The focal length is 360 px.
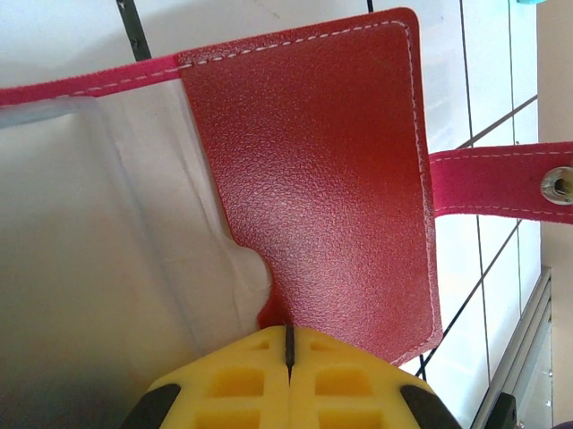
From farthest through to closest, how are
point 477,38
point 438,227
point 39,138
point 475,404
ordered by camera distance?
point 475,404
point 477,38
point 438,227
point 39,138

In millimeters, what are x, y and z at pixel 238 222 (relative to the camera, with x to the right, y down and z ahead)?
(-11, 1, 83)

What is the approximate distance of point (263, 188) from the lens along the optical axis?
0.08m

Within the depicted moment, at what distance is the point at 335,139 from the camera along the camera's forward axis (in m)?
0.09

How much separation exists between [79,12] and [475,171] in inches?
4.11

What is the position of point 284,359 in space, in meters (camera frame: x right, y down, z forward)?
(0.000, 0.030, 0.073)

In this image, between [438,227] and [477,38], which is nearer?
[438,227]

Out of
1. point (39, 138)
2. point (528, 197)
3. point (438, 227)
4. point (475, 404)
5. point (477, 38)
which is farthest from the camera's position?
point (475, 404)

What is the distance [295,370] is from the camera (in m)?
0.07

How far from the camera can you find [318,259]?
9.3 centimetres

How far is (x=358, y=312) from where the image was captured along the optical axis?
0.335ft

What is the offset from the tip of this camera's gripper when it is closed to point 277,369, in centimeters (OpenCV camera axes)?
(-0.3, -0.4, -2.4)

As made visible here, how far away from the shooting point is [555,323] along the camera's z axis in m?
0.46

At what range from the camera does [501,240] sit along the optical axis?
28.4cm

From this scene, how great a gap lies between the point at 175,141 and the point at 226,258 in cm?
2.9

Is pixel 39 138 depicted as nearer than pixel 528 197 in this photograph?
Yes

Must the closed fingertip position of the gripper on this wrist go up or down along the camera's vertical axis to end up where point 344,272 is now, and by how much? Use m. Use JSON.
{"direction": "up", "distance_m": 0.019}

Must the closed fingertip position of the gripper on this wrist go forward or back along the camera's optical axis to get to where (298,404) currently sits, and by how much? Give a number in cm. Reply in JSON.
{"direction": "back", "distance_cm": 3.5}

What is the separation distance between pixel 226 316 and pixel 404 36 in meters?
0.08

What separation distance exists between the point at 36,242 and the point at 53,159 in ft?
0.05

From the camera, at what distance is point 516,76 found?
0.949ft

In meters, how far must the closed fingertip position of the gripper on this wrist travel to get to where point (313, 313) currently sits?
0.01

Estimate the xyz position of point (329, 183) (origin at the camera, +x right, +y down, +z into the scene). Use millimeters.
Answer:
(11, -8, 88)

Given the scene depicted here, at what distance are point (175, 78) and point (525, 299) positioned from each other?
40.9 centimetres

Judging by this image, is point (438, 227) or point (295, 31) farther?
point (438, 227)

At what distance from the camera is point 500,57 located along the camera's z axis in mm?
256

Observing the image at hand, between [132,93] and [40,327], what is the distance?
49 millimetres
